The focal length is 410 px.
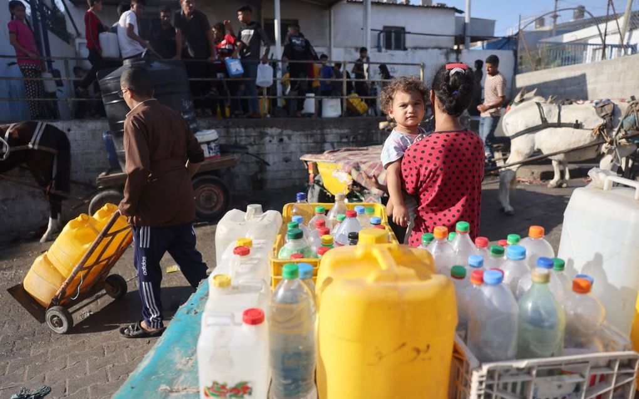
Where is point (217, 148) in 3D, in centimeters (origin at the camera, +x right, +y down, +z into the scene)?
(-163, -81, 653)

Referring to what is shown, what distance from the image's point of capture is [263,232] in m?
2.47

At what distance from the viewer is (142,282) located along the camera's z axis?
3400mm

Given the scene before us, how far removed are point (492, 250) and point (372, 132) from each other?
7687 mm

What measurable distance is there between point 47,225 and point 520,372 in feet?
25.9

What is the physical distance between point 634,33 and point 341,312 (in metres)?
19.7

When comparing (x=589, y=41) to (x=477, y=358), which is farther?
(x=589, y=41)

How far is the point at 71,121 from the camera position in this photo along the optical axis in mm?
7410

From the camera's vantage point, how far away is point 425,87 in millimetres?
2508

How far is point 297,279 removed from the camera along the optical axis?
136cm

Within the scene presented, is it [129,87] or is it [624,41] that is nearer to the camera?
[129,87]

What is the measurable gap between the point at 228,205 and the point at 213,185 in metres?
0.42

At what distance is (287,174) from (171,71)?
350 centimetres

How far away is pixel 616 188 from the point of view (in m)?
1.72

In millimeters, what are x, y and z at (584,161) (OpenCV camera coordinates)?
(6587, -949, 10109)

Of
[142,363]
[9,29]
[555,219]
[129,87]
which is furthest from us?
[9,29]

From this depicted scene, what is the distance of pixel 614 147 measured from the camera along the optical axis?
589 centimetres

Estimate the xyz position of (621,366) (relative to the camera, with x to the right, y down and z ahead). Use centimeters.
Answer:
(89, 49, 120)

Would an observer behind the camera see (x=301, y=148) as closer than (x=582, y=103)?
No

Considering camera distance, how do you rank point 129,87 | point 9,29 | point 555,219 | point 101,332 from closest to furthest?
1. point 129,87
2. point 101,332
3. point 555,219
4. point 9,29

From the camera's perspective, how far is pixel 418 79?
249cm

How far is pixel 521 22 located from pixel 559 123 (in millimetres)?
15365

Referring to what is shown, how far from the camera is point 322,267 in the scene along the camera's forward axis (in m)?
1.35
